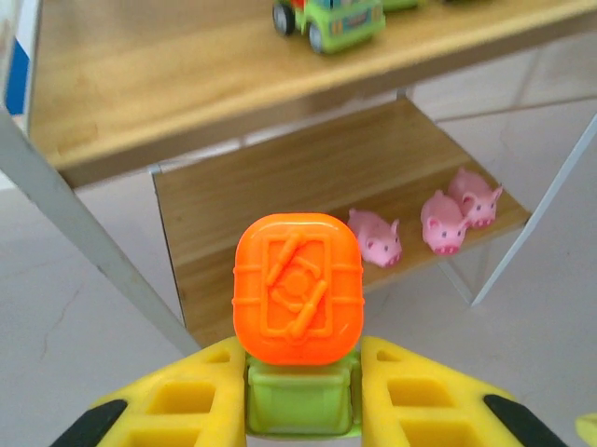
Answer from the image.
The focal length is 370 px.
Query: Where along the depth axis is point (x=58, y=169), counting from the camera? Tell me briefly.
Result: About 115mm from the camera.
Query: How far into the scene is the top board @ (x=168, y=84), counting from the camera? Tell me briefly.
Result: Depth: 140mm.
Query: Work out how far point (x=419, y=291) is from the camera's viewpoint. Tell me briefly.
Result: Roughly 441mm.
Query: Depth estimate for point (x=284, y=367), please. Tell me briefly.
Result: Looks like 70mm.
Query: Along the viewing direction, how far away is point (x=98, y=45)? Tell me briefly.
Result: 166mm.
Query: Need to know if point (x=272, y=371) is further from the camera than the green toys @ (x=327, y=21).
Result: No.
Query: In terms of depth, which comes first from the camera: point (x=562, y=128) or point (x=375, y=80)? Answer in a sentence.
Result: It's point (x=375, y=80).
